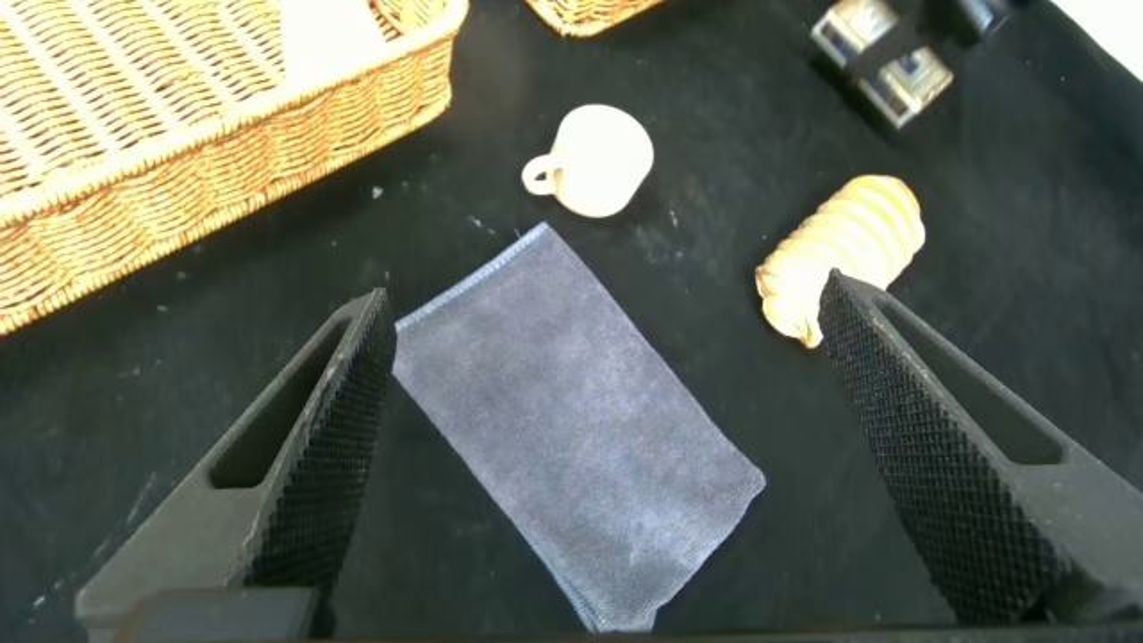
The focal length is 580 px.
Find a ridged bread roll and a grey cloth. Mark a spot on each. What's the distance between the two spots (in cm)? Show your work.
Ridged bread roll: pixel (863, 234), depth ≈ 34.9 cm
Grey cloth: pixel (604, 463), depth ≈ 27.2 cm
Difference across the image ≈ 20.2 cm
Depth difference = 34.9 - 27.2 = 7.7 cm
Total distance = √(difference across the image² + depth difference²) = √(20.2² + 7.7²) = 21.6 cm
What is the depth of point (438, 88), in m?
0.32
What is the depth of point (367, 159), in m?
0.32
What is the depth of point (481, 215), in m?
0.32
